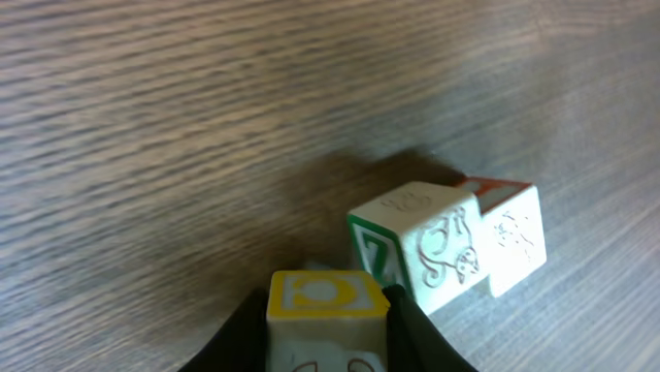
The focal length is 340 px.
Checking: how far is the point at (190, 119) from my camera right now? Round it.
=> 9 cm
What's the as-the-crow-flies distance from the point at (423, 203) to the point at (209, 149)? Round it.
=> 7 cm
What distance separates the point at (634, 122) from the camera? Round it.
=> 20 cm
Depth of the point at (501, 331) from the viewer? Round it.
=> 17 cm
